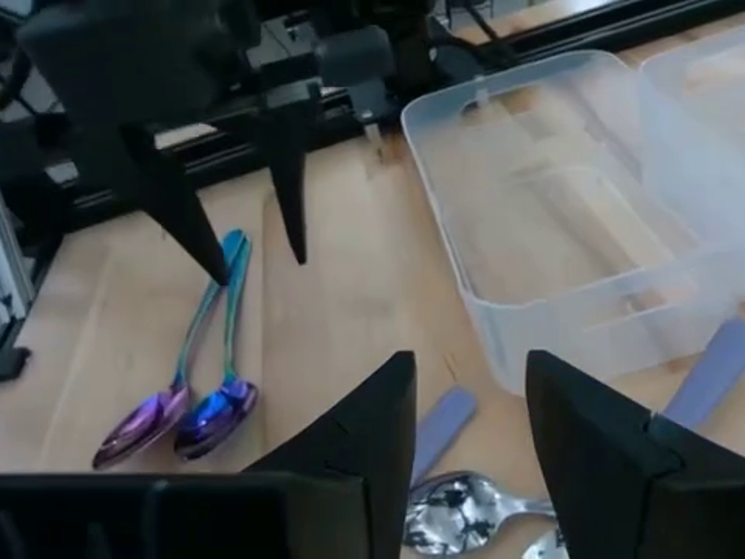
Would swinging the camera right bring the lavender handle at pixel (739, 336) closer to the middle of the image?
yes
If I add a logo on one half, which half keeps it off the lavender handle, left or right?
left
